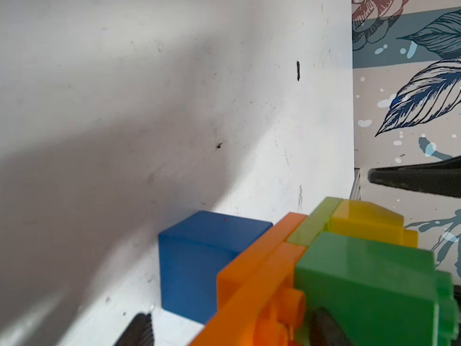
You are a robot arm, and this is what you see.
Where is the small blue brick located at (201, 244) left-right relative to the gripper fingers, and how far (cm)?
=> 1.1cm left
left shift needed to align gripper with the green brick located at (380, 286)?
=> nope
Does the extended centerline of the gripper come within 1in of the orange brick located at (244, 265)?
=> yep
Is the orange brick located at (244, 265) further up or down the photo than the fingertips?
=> up
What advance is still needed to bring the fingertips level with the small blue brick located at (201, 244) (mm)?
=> 29mm
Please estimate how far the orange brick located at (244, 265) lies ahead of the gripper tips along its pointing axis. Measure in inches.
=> 0.3in
